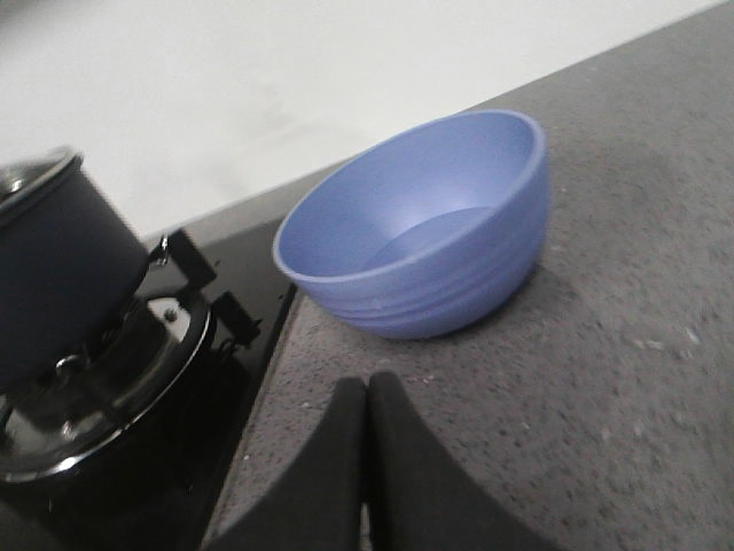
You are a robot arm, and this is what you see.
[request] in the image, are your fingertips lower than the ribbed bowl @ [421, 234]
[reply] yes
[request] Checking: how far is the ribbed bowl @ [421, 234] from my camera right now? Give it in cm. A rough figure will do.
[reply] 35 centimetres
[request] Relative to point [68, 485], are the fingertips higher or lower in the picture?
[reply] higher
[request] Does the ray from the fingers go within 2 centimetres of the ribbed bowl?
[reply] no
